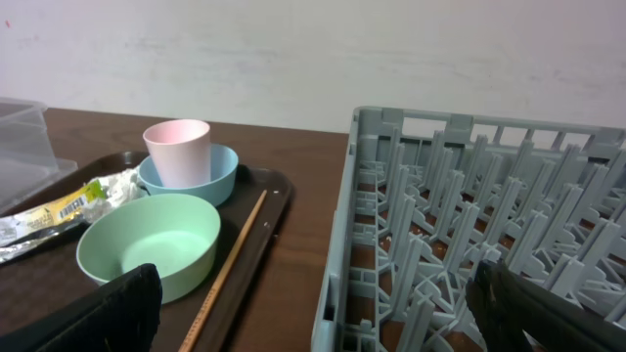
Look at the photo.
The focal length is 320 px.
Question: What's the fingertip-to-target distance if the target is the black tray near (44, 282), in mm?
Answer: The gap is 321 millimeters.

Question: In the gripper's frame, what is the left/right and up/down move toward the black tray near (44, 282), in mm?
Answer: The in-plane displacement from the gripper axis to the black tray near (44, 282) amounts to 247 millimeters to the left and 140 millimeters down.

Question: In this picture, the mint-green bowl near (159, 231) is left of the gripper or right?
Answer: Easy: left.

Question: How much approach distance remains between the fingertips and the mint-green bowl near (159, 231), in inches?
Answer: Approx. 8.2 inches.

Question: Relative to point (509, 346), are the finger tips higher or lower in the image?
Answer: The finger tips are higher in the image.

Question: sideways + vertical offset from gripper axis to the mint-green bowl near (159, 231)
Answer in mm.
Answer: It's 161 millimeters to the left and 124 millimeters down.

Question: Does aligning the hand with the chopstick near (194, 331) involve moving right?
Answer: No.

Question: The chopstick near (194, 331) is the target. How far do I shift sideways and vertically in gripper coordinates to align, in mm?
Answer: In the gripper's own frame, pointing the fingers straight at the chopstick near (194, 331) calls for a shift of 92 millimeters to the left and 145 millimeters down.

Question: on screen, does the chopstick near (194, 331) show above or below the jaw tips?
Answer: The chopstick near (194, 331) appears below the jaw tips in the image.

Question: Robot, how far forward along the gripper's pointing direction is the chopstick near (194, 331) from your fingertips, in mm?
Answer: About 102 millimeters.

